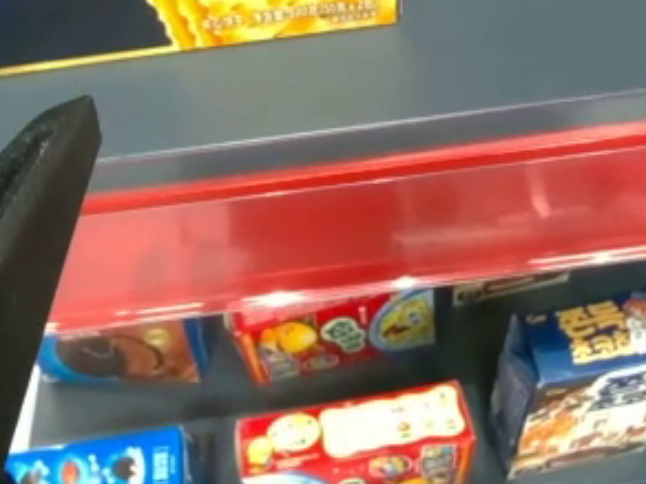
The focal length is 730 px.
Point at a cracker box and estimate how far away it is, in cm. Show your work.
Position in the image: (337, 456)
Edges: (242, 471), (471, 431)
Span in pixels = √((471 − 242)² + (471 − 431)²) = 232 px
Real span ≈ 14.3 cm
Depth = focal length × real span ÷ span in pixels = 730 × 14.3 ÷ 232 = 45.0 cm
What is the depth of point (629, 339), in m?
0.41
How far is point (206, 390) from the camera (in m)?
0.55
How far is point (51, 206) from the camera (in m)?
0.10
